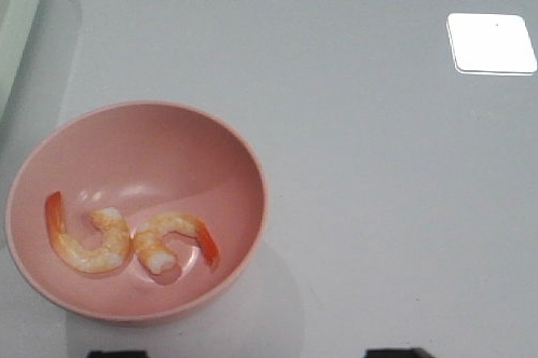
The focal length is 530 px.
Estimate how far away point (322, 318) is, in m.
0.310
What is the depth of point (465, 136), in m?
0.376
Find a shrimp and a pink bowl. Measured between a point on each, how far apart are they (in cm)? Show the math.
Shrimp: pixel (102, 259), depth ≈ 30.8 cm
Pink bowl: pixel (143, 159), depth ≈ 32.6 cm
Offset across the image ≈ 6.4 cm
Depth offset = 32.6 − 30.8 = 1.8 cm
Straight-line distance = √(offset across the image² + depth offset²) = √(6.4² + 1.8²) = 6.6 cm
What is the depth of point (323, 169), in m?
0.361
